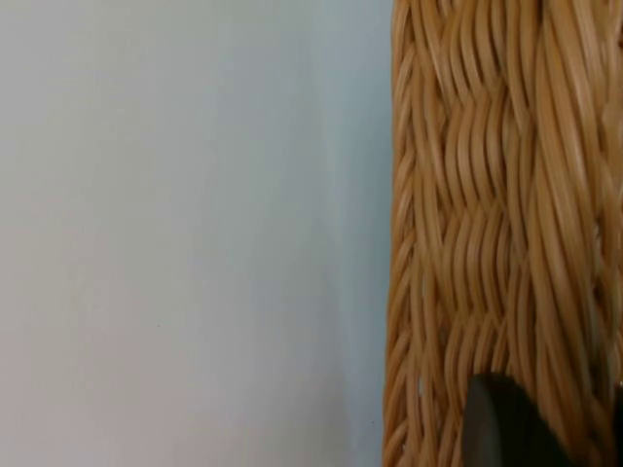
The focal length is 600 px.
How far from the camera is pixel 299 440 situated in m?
0.299

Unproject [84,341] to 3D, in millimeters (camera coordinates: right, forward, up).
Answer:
(-90, 234, -38)

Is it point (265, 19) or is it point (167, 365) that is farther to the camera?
point (265, 19)

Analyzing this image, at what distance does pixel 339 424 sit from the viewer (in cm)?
32.0

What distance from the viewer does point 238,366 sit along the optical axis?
280mm

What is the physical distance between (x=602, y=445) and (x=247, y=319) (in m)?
0.202

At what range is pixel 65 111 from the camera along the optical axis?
9.54 inches

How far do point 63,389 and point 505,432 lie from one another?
0.183 meters

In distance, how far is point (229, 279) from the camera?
0.932 ft

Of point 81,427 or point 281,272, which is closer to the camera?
point 81,427

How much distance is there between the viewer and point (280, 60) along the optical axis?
332mm

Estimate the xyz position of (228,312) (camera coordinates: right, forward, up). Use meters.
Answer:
(-0.041, 0.281, -0.032)

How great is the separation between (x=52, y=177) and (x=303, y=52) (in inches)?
6.66

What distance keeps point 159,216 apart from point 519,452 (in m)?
0.206

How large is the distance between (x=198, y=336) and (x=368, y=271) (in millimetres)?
123

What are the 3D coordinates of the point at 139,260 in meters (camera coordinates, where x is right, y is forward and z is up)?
(-0.074, 0.254, -0.007)

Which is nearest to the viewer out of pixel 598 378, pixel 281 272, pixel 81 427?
pixel 598 378

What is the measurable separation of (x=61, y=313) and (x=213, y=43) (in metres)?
0.153

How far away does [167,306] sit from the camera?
0.853 ft

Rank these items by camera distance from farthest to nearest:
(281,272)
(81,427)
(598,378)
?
(281,272) > (81,427) > (598,378)

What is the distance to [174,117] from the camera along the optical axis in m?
0.277

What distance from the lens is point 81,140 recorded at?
0.804 feet

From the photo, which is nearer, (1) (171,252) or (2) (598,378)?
(2) (598,378)
